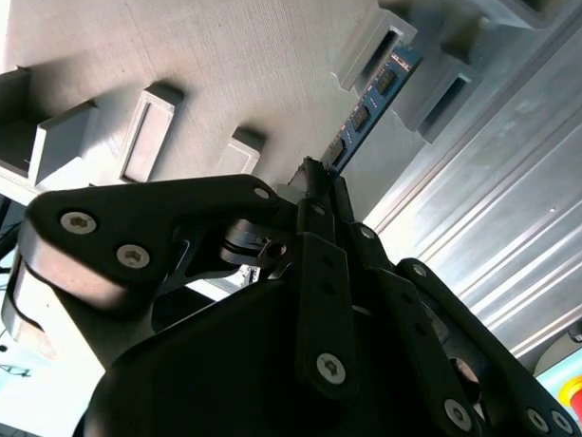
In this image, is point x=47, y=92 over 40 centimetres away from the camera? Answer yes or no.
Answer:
no
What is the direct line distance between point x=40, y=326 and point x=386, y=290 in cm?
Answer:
The distance is about 8.2 centimetres.
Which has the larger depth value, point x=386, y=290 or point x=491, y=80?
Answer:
Point x=491, y=80, it's more distant.
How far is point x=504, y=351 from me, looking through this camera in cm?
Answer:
It's 10.3 centimetres away.
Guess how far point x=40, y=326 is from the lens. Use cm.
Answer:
I'd estimate 8.5 centimetres.
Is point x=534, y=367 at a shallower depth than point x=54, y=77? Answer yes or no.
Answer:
no
